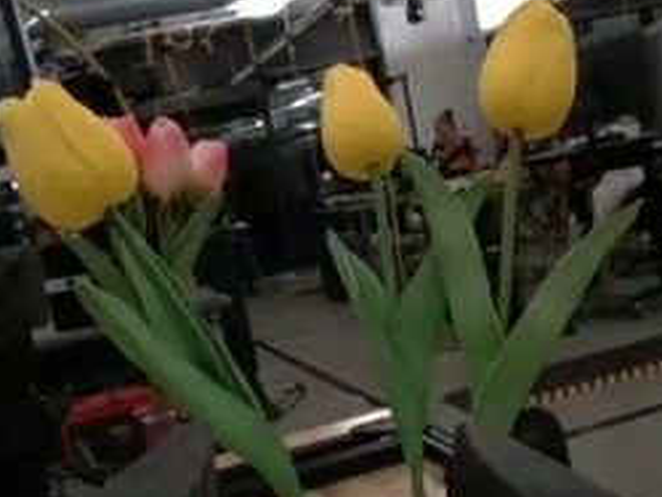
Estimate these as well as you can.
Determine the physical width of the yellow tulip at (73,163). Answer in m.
0.041 meters
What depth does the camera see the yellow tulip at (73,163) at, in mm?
It's about 254 millimeters away.
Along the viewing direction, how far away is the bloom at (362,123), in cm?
Looks like 34.0 centimeters.
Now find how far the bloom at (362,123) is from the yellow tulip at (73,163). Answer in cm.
Around 13.1 centimeters, point to point.
